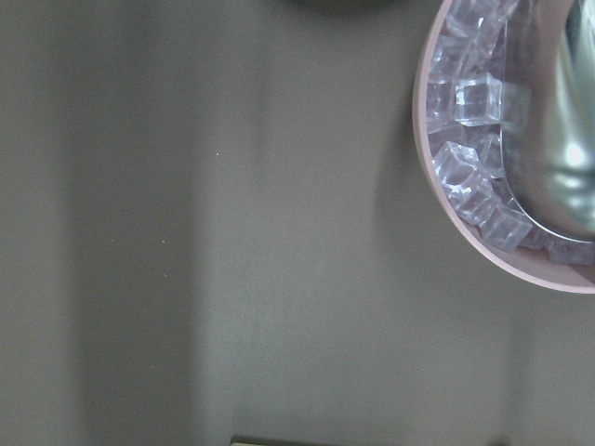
[request] Quick one: how much further out is the spot at x=31, y=27 than the pink ice bowl near x=460, y=167? Roughly is fine.
[reply] 5 cm behind.
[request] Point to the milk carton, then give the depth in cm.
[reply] I can't spot any milk carton.
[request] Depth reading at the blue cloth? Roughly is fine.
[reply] I can't find the blue cloth in this picture.
